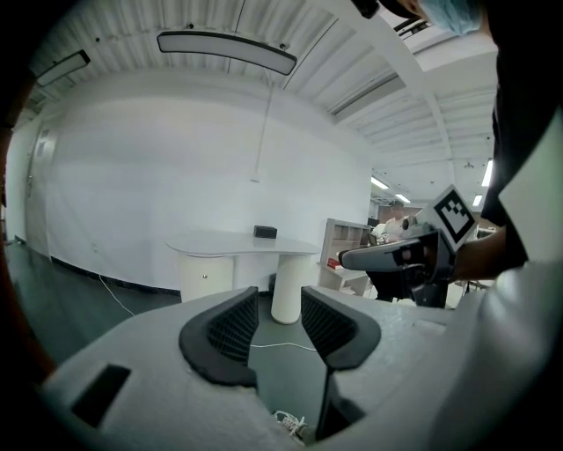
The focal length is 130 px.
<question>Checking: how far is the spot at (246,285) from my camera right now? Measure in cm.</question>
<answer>136.9 cm</answer>
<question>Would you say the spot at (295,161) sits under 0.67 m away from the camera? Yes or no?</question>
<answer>no</answer>
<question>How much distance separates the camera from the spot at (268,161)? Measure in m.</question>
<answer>1.356 m</answer>
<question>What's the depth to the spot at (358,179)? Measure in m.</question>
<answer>1.964 m</answer>
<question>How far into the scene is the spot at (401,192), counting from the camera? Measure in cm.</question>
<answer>415.2 cm</answer>
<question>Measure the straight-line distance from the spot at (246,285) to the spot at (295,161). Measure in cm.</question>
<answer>152.9 cm</answer>
